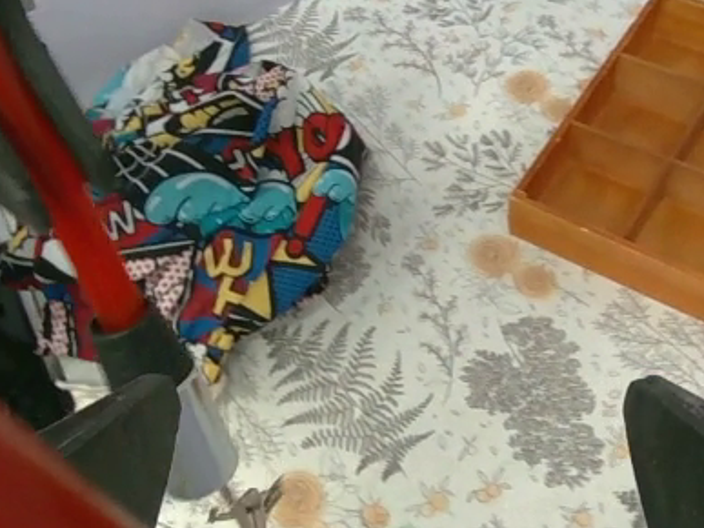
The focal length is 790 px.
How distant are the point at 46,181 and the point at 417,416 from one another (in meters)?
0.407

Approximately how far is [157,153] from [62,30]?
25.9cm

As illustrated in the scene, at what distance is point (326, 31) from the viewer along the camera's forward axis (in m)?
0.791

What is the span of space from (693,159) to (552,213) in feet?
0.487

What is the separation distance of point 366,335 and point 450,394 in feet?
0.262

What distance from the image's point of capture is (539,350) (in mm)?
564

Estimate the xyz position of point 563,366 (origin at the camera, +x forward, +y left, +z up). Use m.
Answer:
(0.554, -0.152, -0.074)

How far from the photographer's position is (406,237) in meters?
0.639

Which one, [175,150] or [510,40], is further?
[510,40]

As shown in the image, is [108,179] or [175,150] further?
[175,150]

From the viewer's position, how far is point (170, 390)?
0.148m

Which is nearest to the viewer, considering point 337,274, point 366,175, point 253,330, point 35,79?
point 35,79

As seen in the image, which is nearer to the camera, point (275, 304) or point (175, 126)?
point (275, 304)

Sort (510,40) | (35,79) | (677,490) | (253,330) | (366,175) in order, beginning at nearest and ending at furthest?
(677,490), (35,79), (253,330), (366,175), (510,40)

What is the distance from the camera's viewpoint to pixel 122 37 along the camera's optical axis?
2.703 feet

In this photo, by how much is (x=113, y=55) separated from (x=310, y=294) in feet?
1.289

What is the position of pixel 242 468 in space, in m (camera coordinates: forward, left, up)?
(0.558, 0.076, -0.145)

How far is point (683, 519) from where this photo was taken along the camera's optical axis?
11.4 centimetres

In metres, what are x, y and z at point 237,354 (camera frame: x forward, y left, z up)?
(0.609, 0.087, -0.069)

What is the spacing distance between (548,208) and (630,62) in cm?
16.8

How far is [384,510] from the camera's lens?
52.2 cm

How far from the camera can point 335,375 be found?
583 mm

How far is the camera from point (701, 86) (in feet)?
2.033
